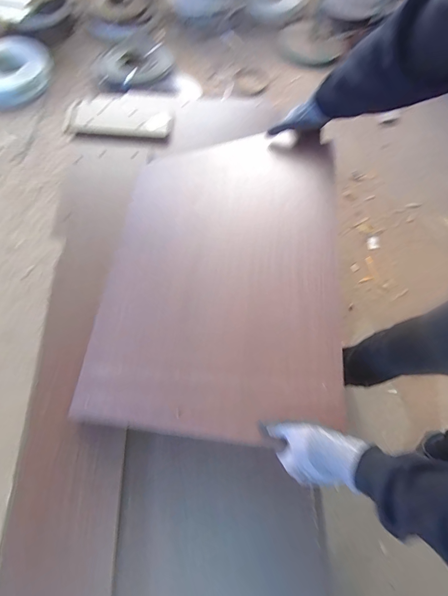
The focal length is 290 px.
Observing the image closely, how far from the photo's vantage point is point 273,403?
49.0 centimetres

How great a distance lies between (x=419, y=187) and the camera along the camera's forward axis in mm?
1507

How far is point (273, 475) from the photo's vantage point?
25.84 inches

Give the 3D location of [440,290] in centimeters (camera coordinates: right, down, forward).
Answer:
(93.9, -3.0, 127.4)

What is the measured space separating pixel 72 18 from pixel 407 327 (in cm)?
247.9

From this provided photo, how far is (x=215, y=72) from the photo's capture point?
5.870 feet

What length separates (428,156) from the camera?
1540 mm

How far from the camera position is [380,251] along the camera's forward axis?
1.362m

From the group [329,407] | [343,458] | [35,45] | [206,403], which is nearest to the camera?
[343,458]

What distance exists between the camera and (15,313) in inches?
45.89

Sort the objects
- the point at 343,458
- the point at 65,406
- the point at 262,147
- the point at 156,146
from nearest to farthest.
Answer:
the point at 343,458, the point at 65,406, the point at 262,147, the point at 156,146

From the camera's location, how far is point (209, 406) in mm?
520

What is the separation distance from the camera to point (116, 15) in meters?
1.911

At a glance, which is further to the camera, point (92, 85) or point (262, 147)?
point (92, 85)

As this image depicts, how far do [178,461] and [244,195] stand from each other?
622mm

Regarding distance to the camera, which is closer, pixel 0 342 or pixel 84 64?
pixel 0 342

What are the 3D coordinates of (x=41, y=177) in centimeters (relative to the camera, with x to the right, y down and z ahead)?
(-83.4, -55.2, 134.3)

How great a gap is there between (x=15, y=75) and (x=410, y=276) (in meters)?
2.140

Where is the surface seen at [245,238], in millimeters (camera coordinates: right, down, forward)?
(47, -133, 656)

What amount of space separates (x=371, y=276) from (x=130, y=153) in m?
1.096

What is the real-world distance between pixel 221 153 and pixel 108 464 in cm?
77.1

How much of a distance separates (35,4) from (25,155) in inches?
32.15
